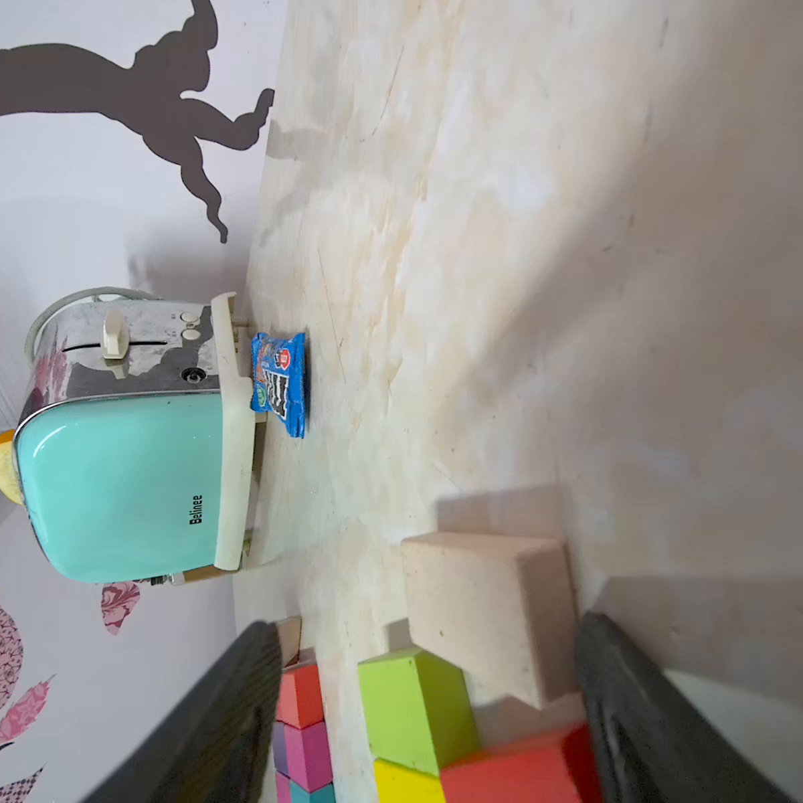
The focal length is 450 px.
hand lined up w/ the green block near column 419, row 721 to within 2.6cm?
No.
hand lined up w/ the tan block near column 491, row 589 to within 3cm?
Yes.
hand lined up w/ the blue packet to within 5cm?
No.
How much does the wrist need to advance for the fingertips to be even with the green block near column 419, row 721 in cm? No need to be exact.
2cm.
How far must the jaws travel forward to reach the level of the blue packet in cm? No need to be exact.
22cm.
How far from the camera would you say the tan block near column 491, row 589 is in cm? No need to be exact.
11cm.
